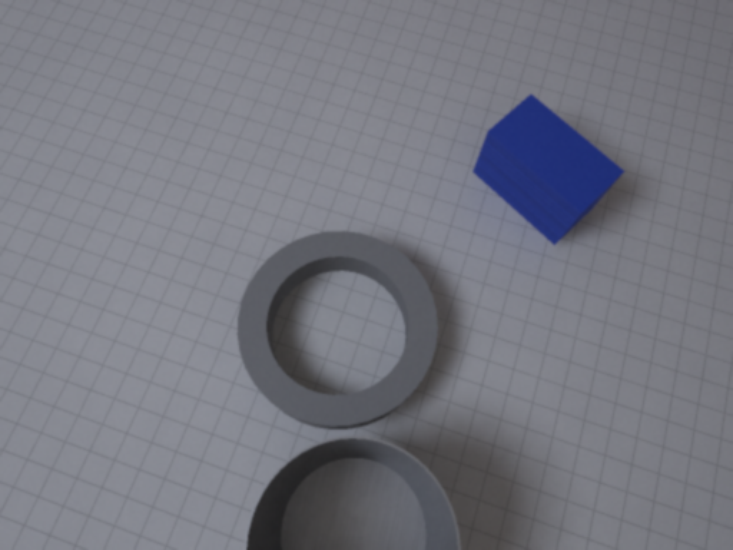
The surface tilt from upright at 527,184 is 0°.
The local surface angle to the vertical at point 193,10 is 90°.
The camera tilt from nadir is 19°.
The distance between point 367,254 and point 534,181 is 10 cm.
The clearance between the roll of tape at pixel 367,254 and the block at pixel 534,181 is 8 cm.
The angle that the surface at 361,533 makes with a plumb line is 90°.
